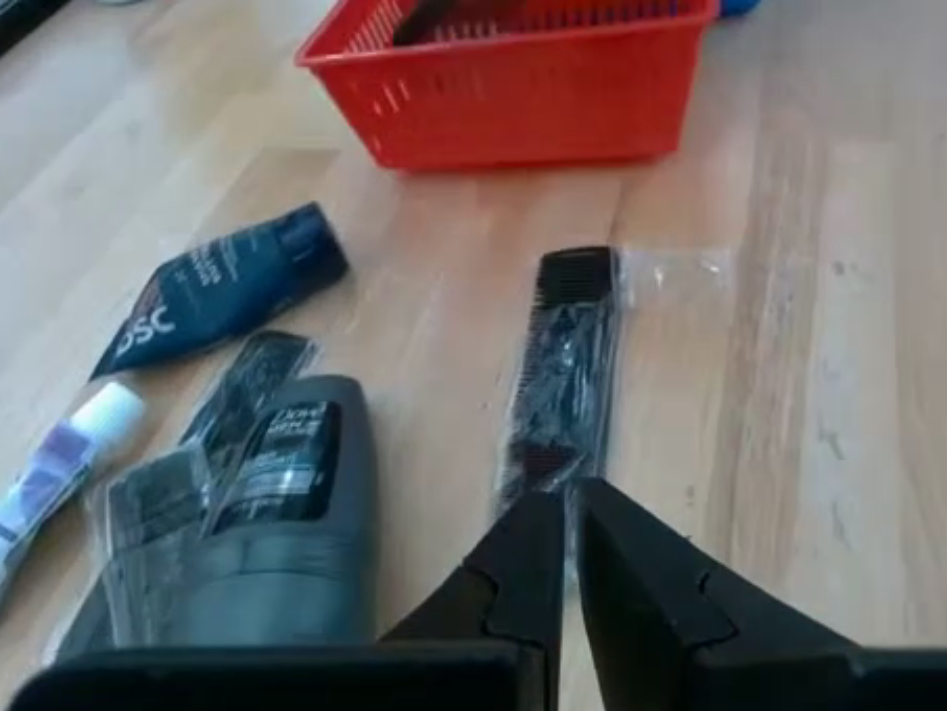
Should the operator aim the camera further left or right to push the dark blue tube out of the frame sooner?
right
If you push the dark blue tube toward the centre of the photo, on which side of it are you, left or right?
left
